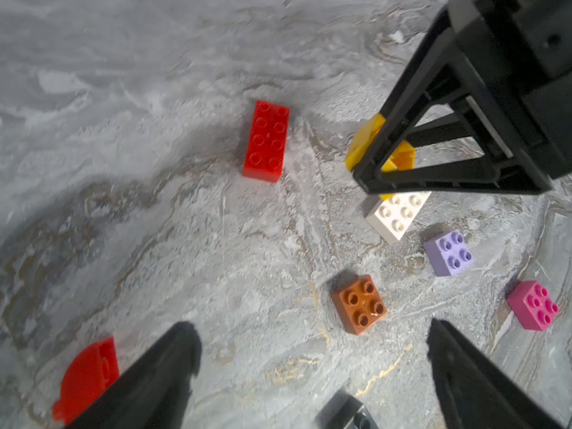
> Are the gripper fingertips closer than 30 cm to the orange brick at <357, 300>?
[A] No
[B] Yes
B
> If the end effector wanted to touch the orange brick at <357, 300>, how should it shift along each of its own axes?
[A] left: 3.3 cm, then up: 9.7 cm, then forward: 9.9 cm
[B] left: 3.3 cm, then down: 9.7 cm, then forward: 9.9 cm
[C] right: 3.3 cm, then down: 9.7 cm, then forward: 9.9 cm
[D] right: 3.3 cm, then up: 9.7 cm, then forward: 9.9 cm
C
